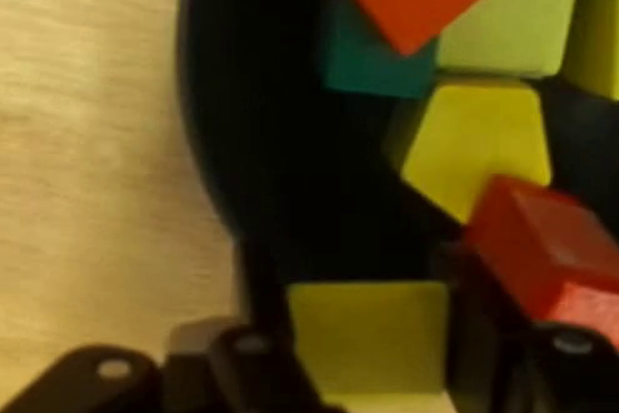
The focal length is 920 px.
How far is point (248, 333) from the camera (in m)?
0.128
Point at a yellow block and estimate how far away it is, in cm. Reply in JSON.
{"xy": [369, 337], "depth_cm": 15.8}
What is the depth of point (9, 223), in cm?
29.0
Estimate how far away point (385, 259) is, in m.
0.259
